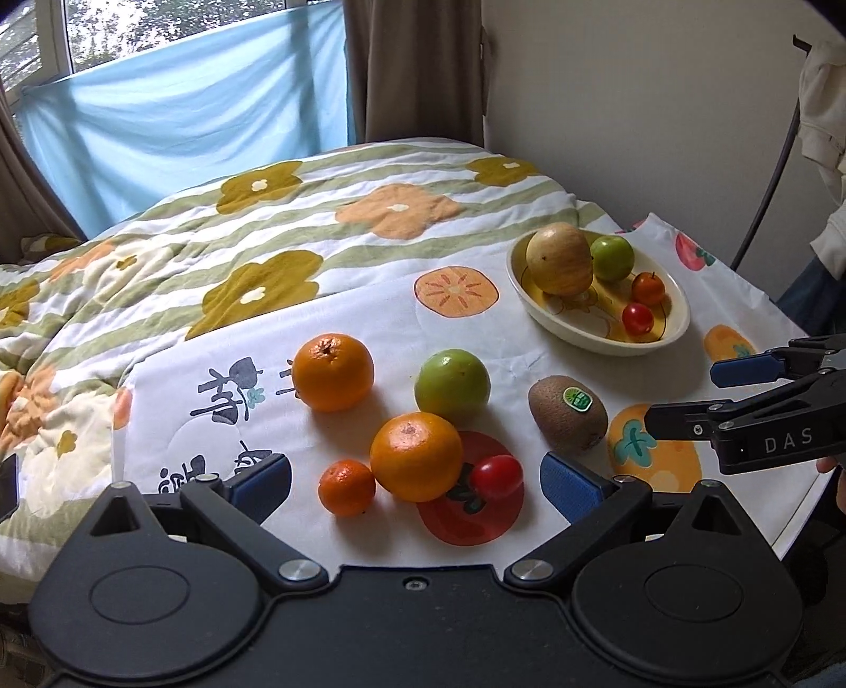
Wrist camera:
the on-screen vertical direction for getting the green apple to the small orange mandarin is down
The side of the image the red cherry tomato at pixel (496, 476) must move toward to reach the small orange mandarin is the left.
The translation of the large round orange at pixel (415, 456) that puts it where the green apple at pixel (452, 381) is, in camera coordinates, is 24 millimetres right, 42 millimetres up and 35 millimetres forward.
